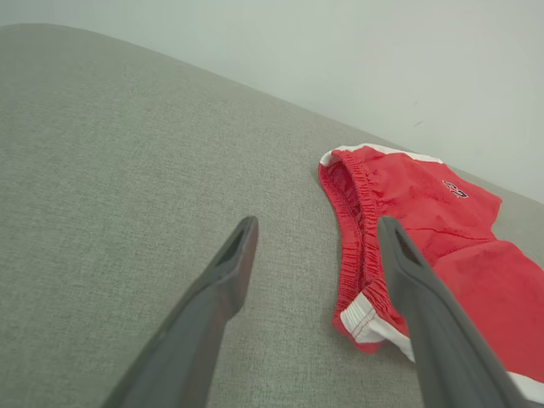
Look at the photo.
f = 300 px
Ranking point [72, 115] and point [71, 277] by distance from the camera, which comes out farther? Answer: Point [72, 115].
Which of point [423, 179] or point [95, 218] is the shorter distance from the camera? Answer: Point [95, 218].
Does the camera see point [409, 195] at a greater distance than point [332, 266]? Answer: Yes.
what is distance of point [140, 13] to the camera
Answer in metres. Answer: 0.525 meters.
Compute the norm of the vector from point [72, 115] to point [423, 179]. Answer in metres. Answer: 0.358 meters.
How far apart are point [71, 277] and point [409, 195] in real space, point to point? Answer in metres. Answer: 0.279 meters.
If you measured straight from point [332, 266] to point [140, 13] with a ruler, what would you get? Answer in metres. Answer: 0.549 meters.
